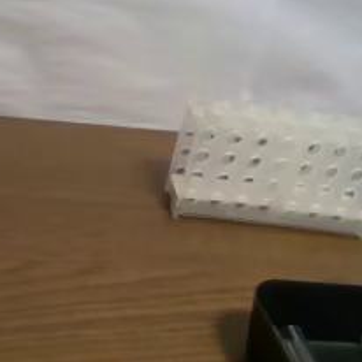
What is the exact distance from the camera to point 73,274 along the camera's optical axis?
399mm

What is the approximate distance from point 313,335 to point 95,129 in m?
0.336

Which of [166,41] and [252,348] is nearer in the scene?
[252,348]

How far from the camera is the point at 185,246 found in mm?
467

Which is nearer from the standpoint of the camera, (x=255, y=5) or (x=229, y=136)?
(x=229, y=136)

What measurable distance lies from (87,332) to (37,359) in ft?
0.129

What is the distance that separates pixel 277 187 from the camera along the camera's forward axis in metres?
0.519

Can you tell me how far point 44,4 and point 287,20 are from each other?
0.258m

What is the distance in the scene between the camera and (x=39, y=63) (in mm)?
599

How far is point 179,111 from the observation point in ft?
2.192

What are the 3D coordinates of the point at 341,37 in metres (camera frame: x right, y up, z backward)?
(0.167, 0.155, -0.674)

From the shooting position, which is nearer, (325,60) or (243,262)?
(243,262)

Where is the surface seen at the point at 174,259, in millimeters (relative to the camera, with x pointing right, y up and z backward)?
(-6, -60, -448)

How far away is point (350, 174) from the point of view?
0.527m

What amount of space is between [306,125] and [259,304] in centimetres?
20.5

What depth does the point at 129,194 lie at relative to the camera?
52.1cm

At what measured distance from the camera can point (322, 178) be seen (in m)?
0.523

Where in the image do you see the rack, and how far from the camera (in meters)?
(285, 167), 0.510 meters
